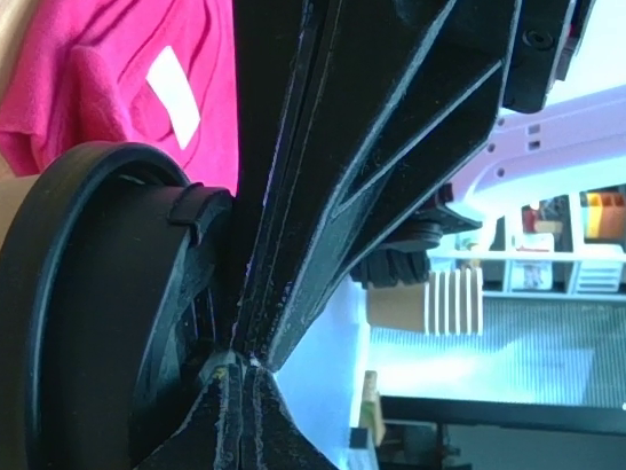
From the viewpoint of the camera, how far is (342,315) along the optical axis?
894 mm

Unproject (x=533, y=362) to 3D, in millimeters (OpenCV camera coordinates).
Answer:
(1287, 758, 4469)

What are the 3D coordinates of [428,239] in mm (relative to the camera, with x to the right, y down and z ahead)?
(82, 4, 548)

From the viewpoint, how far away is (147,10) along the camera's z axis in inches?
12.69

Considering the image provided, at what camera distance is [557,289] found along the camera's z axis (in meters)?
4.530

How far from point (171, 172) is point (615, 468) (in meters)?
4.686

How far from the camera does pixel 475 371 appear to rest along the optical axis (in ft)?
14.704

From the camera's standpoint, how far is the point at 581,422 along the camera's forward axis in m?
4.351

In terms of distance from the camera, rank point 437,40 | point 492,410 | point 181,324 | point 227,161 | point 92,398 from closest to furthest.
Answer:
point 92,398
point 181,324
point 437,40
point 227,161
point 492,410

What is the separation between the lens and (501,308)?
4571 millimetres

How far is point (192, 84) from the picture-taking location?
37.8 centimetres

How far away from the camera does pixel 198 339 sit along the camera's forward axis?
0.144 metres

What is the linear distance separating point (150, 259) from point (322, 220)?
0.035 m

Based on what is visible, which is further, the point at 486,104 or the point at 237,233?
the point at 486,104

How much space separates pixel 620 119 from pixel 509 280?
4251 mm

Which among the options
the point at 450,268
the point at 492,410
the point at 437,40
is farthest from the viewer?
the point at 492,410

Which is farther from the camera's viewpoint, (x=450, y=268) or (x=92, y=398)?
(x=450, y=268)

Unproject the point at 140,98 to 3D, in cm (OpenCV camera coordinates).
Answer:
(-7.5, -5.8, 31.7)

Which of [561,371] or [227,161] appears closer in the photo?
[227,161]

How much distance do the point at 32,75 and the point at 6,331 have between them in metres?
0.159

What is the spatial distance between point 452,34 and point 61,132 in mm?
144

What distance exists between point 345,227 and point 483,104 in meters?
0.043

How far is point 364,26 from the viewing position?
12.6 cm
